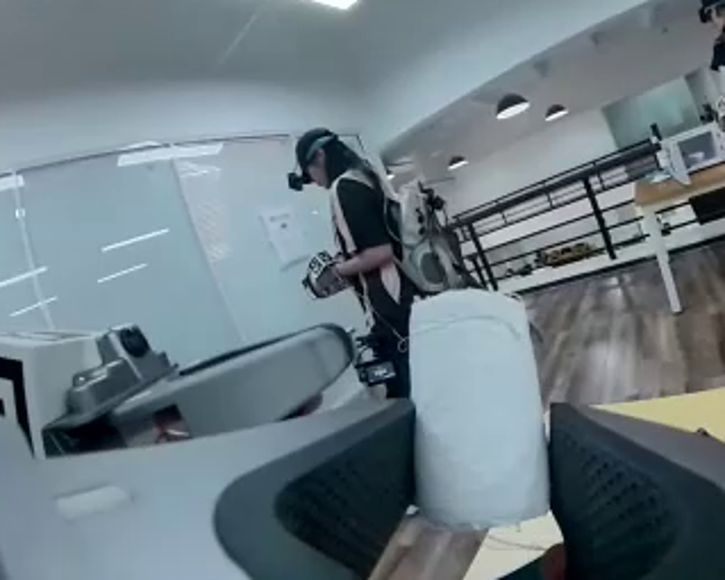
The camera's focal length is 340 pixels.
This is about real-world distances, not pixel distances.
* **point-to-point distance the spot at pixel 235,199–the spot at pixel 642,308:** 2.97m
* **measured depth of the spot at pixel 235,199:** 2.64m
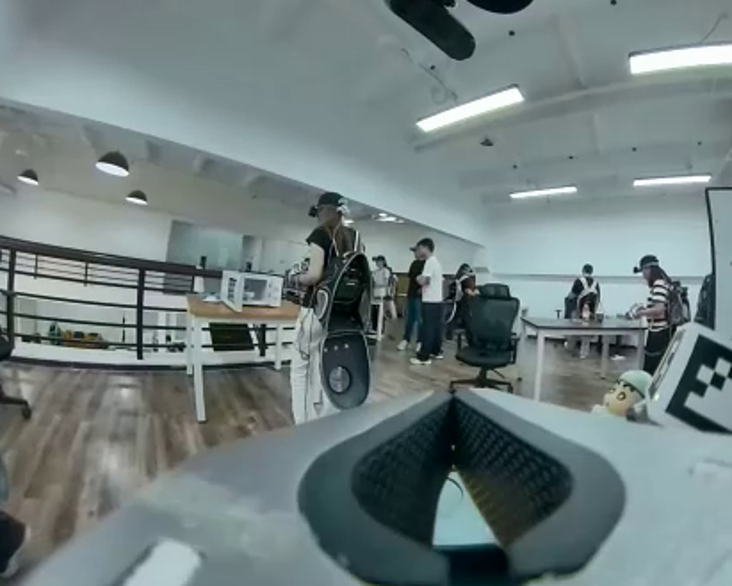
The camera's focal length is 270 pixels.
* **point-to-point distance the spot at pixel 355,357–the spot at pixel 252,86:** 2.97m
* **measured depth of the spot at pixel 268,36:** 2.29m
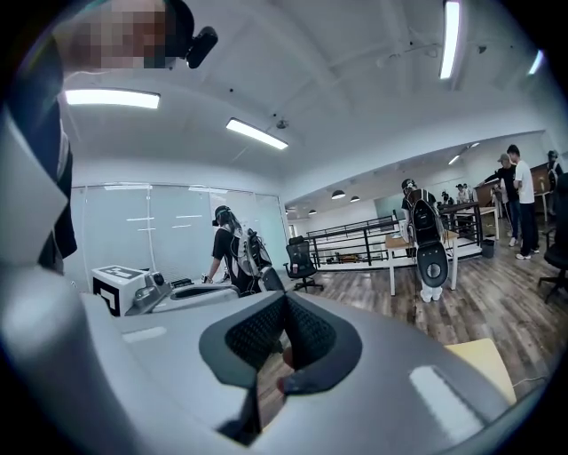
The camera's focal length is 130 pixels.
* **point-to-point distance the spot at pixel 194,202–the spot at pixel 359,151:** 3.40m
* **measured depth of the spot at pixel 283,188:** 3.91m
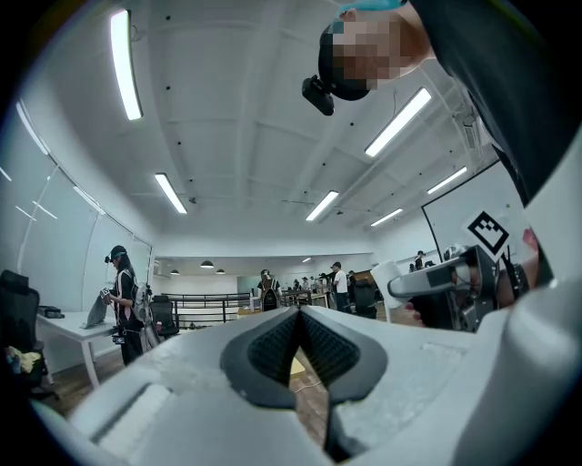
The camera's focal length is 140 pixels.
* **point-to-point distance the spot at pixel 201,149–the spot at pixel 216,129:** 0.55m
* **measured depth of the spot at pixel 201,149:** 2.06m
